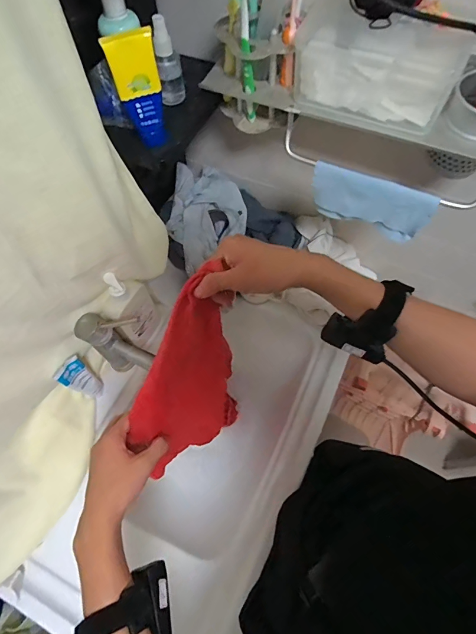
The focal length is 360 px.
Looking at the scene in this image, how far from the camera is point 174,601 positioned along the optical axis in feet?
1.839

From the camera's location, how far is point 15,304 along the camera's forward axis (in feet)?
1.456

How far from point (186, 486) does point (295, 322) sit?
41.2 cm

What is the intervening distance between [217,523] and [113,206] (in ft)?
1.901

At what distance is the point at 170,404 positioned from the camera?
43.7 cm

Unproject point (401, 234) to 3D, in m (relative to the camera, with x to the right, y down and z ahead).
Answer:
(0.230, -0.116, 0.515)

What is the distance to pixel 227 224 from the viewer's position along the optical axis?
2.428 ft

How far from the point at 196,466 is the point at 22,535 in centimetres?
31.2

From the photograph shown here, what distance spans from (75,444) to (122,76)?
1.918 feet

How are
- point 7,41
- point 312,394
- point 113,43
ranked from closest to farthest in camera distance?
point 7,41
point 113,43
point 312,394

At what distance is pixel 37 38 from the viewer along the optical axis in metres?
0.317

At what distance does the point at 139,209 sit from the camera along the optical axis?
56.9 centimetres

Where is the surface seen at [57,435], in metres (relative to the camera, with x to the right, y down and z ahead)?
(-0.321, 0.212, 0.649)

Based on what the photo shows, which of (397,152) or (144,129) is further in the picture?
(397,152)

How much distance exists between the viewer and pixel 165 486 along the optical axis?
2.340 ft

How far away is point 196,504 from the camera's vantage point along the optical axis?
69.9cm

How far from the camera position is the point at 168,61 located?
1.569 ft

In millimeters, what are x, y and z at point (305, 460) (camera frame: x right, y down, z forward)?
(118, 252, 642)

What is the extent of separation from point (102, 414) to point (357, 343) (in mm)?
527

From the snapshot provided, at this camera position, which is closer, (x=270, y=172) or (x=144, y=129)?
(x=144, y=129)

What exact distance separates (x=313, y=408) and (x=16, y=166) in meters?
0.586

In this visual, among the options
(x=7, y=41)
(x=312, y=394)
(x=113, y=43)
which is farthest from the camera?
(x=312, y=394)
